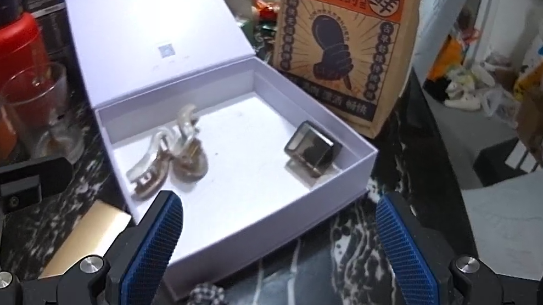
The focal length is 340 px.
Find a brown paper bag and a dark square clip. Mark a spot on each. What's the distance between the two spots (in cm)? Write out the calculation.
Brown paper bag: at (347, 27), depth ≈ 35.7 cm
Dark square clip: at (312, 150), depth ≈ 33.8 cm
Gap in the image plane ≈ 13.7 cm
Depth gap = 35.7 - 33.8 = 1.9 cm
Straight-line distance = √(gap in the image plane² + depth gap²) = √(13.7² + 1.9²) = 13.8 cm
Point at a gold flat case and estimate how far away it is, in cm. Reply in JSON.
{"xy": [89, 241], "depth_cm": 23.3}
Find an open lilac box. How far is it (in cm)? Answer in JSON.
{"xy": [342, 186], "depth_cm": 29.8}
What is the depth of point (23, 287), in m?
0.062
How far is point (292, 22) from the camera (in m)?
0.390
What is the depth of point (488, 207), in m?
0.616
